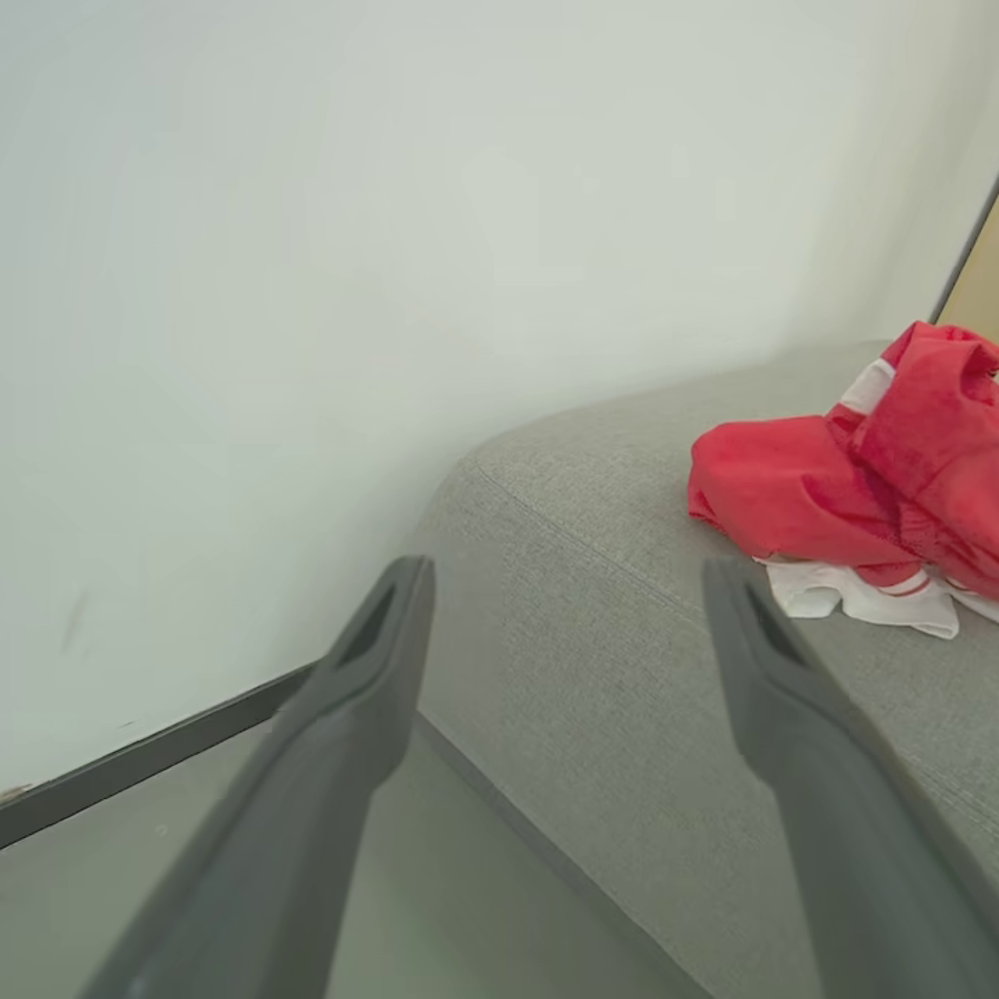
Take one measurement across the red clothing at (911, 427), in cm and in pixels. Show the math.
Physical size ≈ 13.8 cm
Edges: (889, 584), (927, 325)
Apparent size = √((927 − 889)² + (584 − 325)²) = 262 px
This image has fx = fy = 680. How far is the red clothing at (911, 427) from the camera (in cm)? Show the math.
Distance from the camera = focal length × physical size / apparent size = 680 × 13.8 / 262 = 35.8 cm
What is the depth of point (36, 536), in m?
0.40
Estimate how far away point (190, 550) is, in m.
0.49
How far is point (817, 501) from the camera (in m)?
0.36
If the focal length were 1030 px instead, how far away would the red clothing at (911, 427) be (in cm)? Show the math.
Distance from the camera = focal length × physical size / apparent size = 1030 × 13.8 / 262 = 54.3 cm
